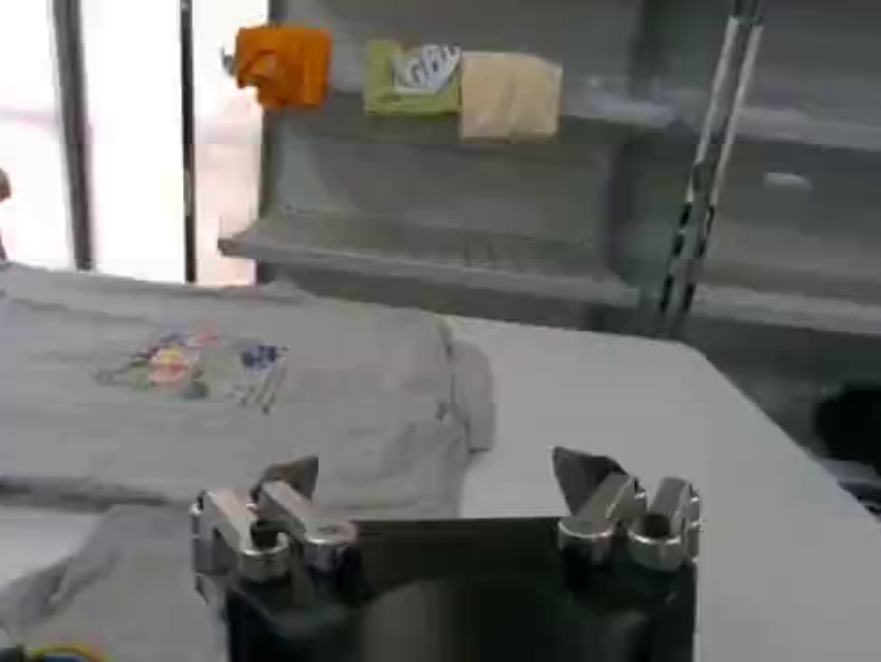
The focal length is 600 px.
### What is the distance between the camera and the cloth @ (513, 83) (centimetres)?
The depth is 114 cm.

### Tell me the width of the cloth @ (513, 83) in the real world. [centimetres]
19 cm or so.

